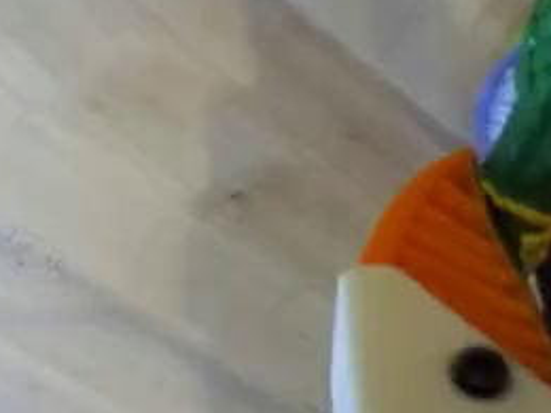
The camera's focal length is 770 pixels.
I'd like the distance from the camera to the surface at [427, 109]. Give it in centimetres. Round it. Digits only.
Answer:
32
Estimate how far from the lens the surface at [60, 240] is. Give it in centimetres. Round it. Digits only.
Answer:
32
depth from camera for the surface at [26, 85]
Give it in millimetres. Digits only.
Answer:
303
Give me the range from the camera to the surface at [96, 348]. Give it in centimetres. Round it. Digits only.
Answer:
33
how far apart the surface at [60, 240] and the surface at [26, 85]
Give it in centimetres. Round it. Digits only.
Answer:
6
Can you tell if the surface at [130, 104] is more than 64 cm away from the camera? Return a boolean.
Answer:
false
